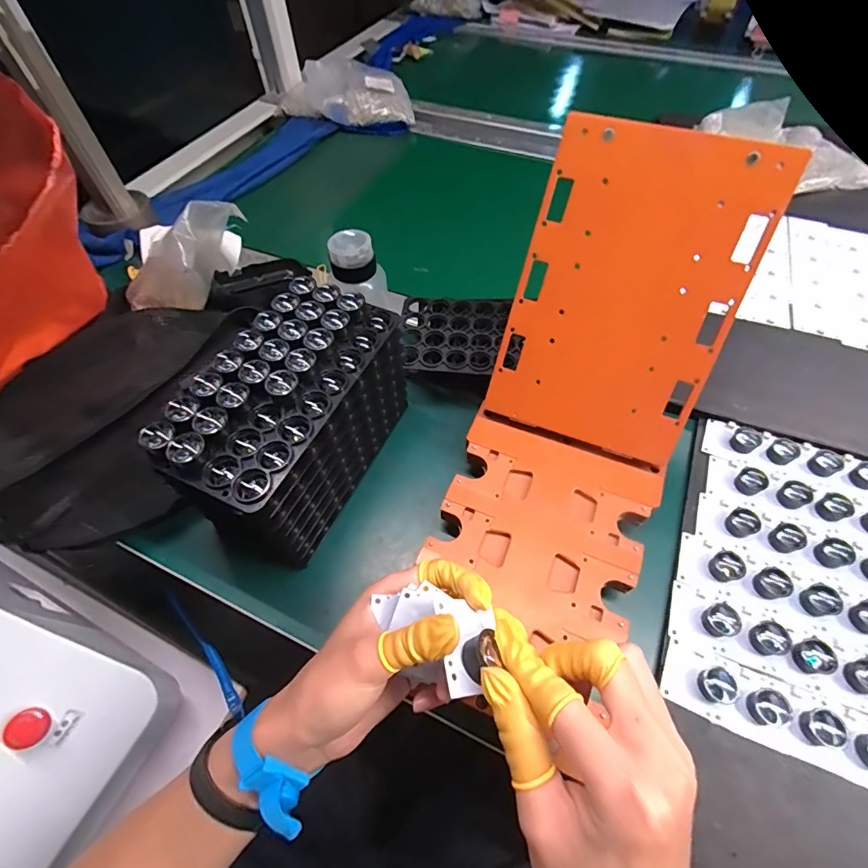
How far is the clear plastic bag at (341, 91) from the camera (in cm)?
82.2
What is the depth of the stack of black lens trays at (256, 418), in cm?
36.7
